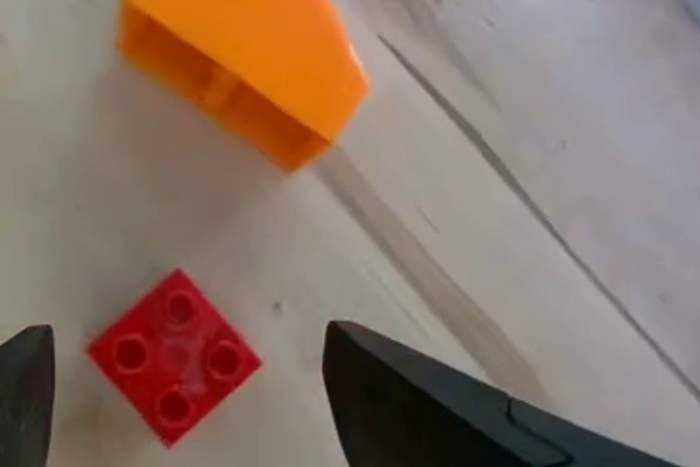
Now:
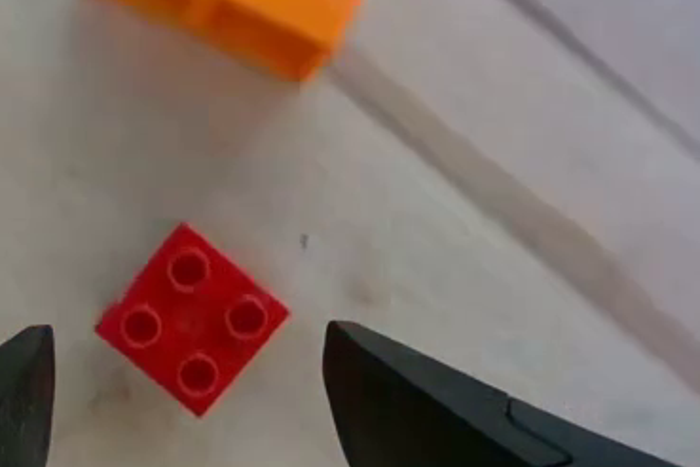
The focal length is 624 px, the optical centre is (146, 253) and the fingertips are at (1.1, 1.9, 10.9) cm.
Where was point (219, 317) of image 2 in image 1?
[200, 357]
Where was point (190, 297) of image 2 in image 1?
[177, 334]
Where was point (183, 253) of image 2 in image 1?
[176, 293]
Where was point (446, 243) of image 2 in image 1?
[396, 328]
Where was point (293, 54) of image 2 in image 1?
[290, 145]
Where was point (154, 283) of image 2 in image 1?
[147, 316]
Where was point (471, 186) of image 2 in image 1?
[420, 282]
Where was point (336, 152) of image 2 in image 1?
[313, 235]
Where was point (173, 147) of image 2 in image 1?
[174, 204]
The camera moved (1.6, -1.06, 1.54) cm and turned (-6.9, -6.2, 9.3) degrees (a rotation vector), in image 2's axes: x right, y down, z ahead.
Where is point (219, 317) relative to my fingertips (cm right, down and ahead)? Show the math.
Same point in image 1: (200, 357)
Lens distortion: small
With the camera's turn undone = (200, 357) rotated by (6.9, 6.2, -9.3) degrees = (278, 267)
Disparity in x = 278 − 219 = 59 px
Pixels from centre = 278 − 146 = 132 px
Depth = (focal length × move right − pixels from centre × move ahead) ÷ disparity = (624 × 1.6 − 132 × 1.54) ÷ 59 = (998.4 − 203.28) ÷ 59 = 795.12 ÷ 59 = 13.5 cm
Right of the camera = (x − centre x) × depth ÷ focal length = (219 − 146) × 13.5 ÷ 624 = 1.6 cm
Down from the camera = (y − centre y) × depth ÷ focal length = (317 − 253) × 13.5 ÷ 624 = 1.4 cm
From the fingertips = (right, down, depth) − fingertips = (1.6, 1.4, 13.5) − (1.1, 1.9, 10.9) = (0.5, -0.5, 2.6) cm
Between the fingers? no
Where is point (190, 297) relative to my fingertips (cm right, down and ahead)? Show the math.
Same point in image 1: (177, 334)
Lens distortion: small
With the camera's turn undone = (177, 334) rotated by (6.9, 6.2, -9.3) degrees = (251, 248)
Disparity in x = 251 − 190 = 61 px
Pixels from centre = 251 − 146 = 105 px
Depth = (focal length × move right − pixels from centre × move ahead) ÷ disparity = (624 × 1.6 − 105 × 1.54) ÷ 61 = (998.4 − 161.7) ÷ 61 = 836.7 ÷ 61 = 13.7 cm
Right of the camera = (x − centre x) × depth ÷ focal length = (190 − 146) × 13.7 ÷ 624 = 1.0 cm
Down from the camera = (y − centre y) × depth ÷ focal length = (297 − 253) × 13.7 ÷ 624 = 1.0 cm
From the fingertips = (right, down, depth) − fingertips = (1.0, 1.0, 13.7) − (1.1, 1.9, 10.9) = (-0.1, -0.9, 2.8) cm
Between the fingers? no
